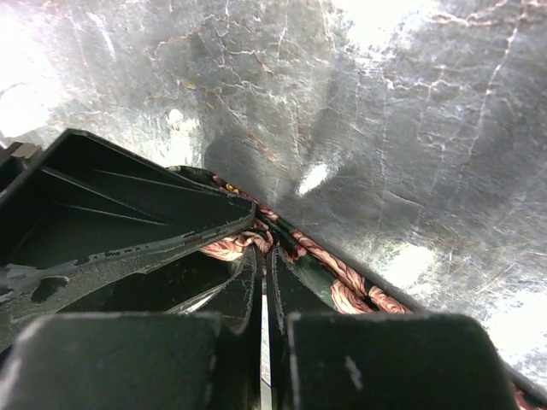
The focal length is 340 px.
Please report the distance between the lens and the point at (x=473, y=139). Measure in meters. 0.082 meters
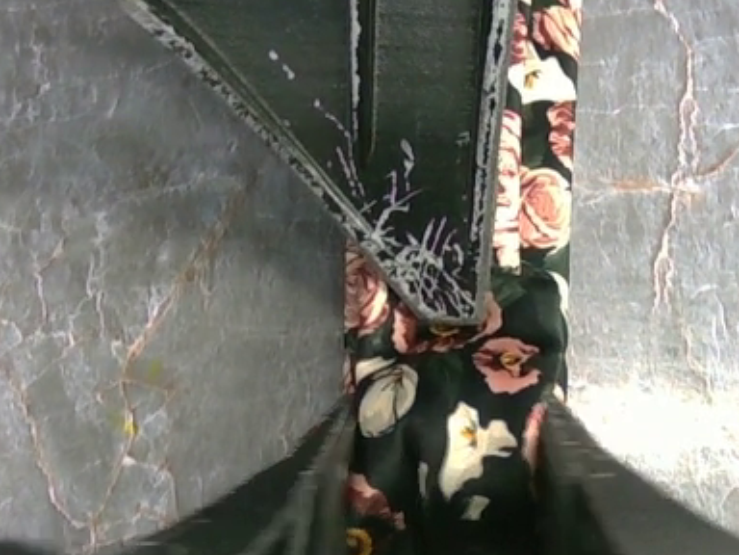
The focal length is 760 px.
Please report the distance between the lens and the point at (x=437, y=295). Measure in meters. 0.136 meters
